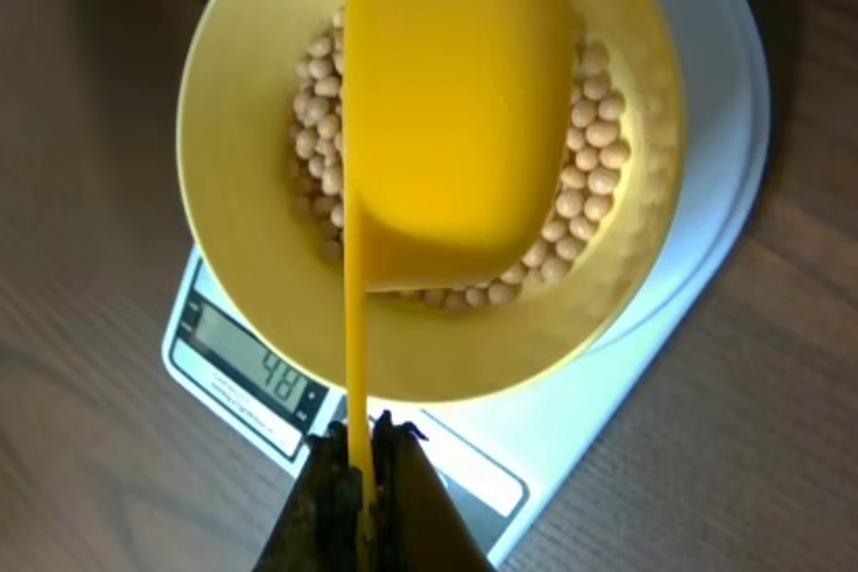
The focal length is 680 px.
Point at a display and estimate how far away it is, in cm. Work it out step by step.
Pixel: (220, 334)
Edge pixels: (200, 320), (300, 397)
Span in pixels = sqrt((300 - 200)^2 + (397 - 320)^2) = 126 px
Actual span ≈ 5.0 cm
Distance = focal length * actual span / span in pixels = 680 * 5.0 / 126 = 27.0 cm
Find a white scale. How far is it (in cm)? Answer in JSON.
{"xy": [506, 444], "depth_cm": 21.0}
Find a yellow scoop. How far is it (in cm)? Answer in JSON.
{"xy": [461, 15], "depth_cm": 8.8}
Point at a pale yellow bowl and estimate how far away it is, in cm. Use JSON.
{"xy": [446, 357], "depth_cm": 16.7}
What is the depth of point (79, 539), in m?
0.339
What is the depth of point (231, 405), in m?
0.264
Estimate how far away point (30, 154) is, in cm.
31.9
